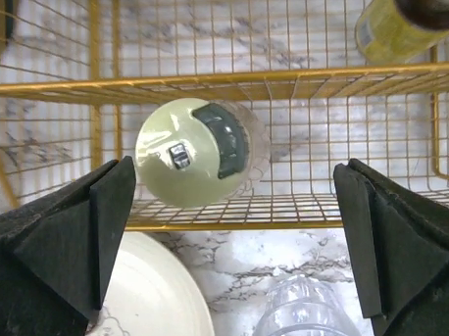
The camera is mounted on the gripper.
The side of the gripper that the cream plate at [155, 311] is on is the left.
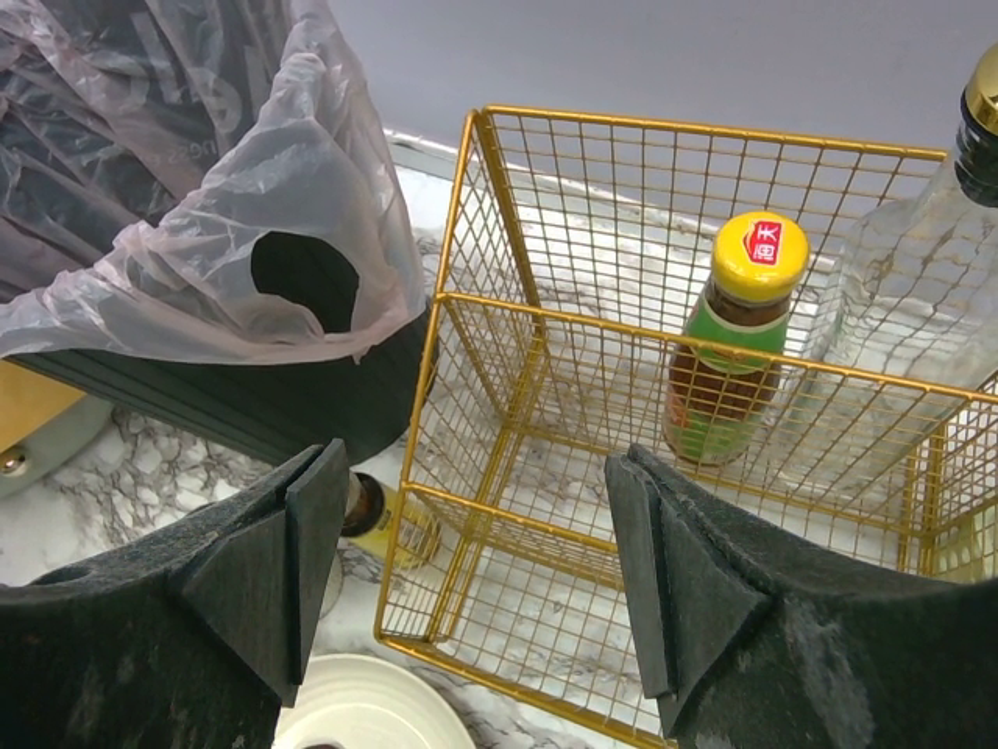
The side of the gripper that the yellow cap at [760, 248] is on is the right.
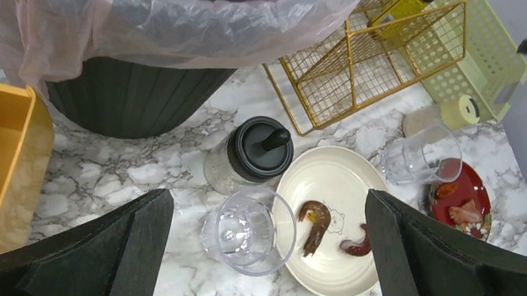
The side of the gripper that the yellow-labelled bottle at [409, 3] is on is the right.
